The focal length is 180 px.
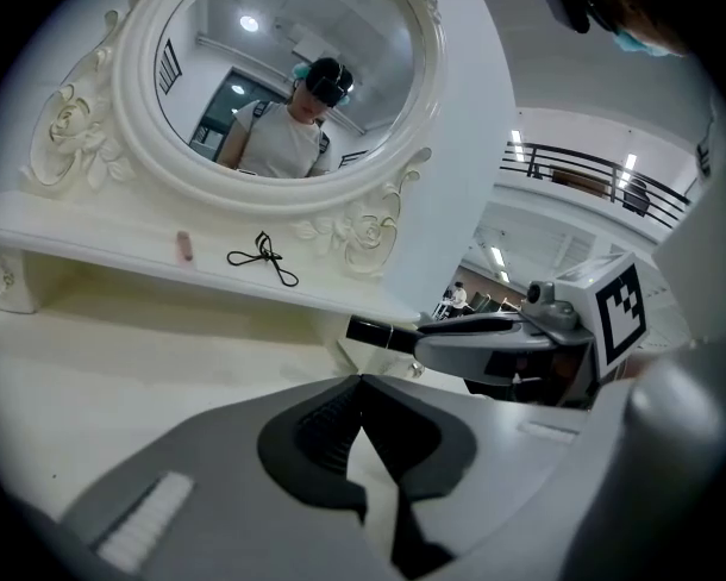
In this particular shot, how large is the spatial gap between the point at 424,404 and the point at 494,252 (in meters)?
4.686

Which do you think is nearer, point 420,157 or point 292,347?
point 292,347

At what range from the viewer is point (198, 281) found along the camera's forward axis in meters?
0.121

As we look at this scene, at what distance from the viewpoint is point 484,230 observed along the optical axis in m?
3.287

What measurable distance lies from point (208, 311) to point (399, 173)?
39.7cm

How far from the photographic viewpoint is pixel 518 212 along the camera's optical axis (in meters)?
2.085

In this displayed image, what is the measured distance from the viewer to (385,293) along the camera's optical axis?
394 mm

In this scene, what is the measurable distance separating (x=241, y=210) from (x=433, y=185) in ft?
1.409

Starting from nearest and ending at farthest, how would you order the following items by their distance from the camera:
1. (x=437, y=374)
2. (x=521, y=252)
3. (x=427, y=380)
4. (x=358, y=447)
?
(x=358, y=447), (x=427, y=380), (x=437, y=374), (x=521, y=252)

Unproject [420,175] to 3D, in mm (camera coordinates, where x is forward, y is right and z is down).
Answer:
(358, 132, -262)

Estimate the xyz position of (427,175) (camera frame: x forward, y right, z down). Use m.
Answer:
(0.374, 0.156, -0.276)

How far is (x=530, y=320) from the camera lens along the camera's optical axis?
0.417 feet

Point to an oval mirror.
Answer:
[282,82]

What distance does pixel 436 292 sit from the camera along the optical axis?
27.57 inches

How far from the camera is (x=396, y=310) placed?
306 millimetres

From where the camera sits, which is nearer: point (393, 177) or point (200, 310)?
point (200, 310)

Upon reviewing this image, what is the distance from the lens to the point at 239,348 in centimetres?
18.5

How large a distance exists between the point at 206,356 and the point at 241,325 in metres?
0.071
